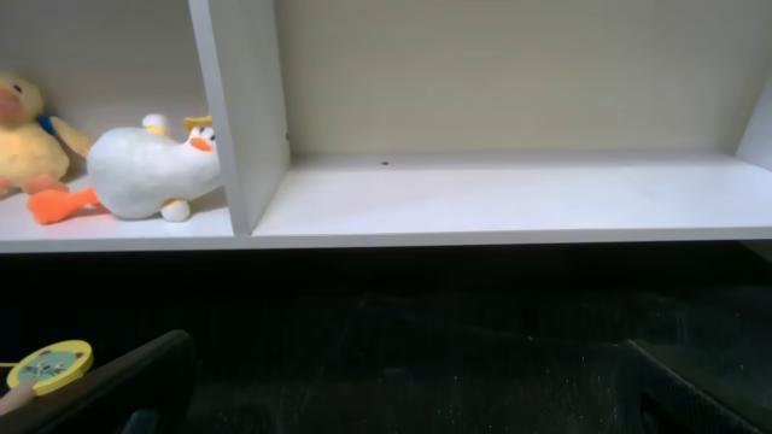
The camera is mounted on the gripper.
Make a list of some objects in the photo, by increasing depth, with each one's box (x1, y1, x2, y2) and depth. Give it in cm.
1. white duck plush toy: [28, 115, 221, 224]; 31.0 cm
2. yellow duck plush toy: [0, 76, 93, 194]; 38.3 cm

